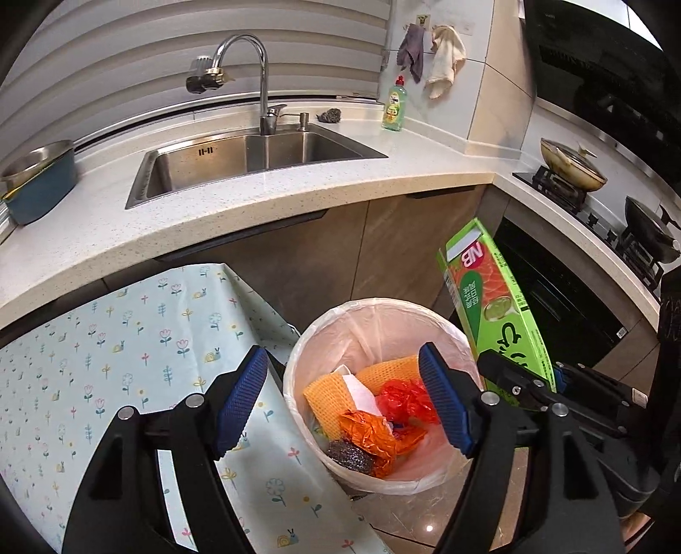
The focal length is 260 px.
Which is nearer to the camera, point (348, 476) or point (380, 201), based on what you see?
point (348, 476)

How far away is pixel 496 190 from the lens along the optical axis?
70.4cm

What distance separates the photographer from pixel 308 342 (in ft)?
0.981

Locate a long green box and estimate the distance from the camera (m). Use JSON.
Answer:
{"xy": [494, 298], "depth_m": 0.151}

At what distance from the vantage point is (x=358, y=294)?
70.4cm

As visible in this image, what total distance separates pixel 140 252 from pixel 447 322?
438 mm

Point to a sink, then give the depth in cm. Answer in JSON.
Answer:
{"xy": [255, 158], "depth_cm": 74.1}

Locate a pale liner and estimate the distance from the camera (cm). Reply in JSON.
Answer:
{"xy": [297, 362], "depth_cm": 27.4}

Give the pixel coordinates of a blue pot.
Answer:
[37, 182]

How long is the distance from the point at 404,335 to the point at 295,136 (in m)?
0.684

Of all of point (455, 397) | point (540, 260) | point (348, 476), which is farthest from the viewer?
point (540, 260)

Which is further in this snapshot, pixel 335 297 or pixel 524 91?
pixel 524 91

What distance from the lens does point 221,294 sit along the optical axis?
0.307 metres

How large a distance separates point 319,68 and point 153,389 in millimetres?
1066

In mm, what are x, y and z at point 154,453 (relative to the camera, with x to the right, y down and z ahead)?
(-68, 64, 60)

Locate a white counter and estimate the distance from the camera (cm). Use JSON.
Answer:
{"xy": [297, 187], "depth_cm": 39.9}

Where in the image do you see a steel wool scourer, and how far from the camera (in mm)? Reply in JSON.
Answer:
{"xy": [351, 456], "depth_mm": 297}

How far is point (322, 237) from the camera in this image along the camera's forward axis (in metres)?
0.495

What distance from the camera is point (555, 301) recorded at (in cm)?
63.2

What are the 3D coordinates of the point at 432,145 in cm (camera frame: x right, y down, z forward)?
(31.3, -44.7, 77.5)

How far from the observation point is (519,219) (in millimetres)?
672

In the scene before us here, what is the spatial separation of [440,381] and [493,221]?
2.789ft

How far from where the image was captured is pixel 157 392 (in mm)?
200
